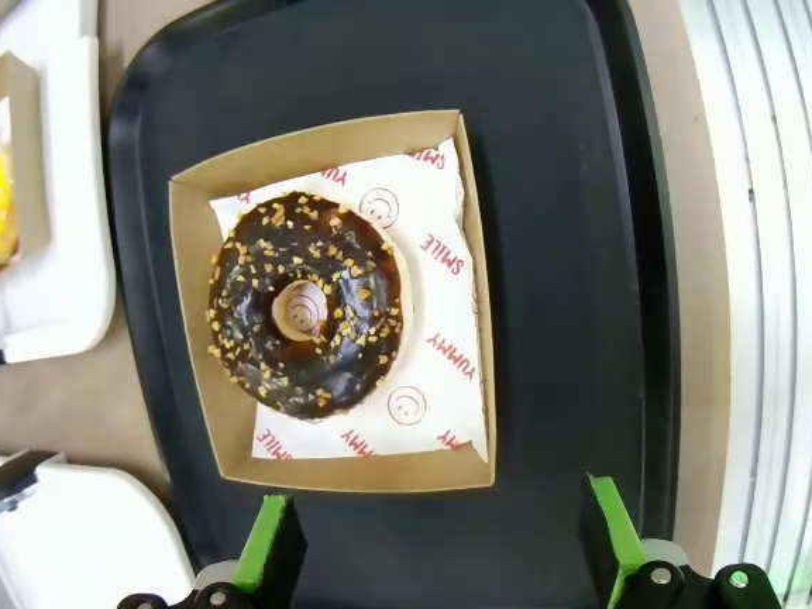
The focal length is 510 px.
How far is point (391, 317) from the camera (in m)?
0.195
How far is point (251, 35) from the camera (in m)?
0.217
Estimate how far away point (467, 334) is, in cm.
21.9
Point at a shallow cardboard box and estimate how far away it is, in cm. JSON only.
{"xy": [262, 162], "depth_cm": 20.4}
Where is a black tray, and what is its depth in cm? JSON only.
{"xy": [544, 78], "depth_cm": 19.0}
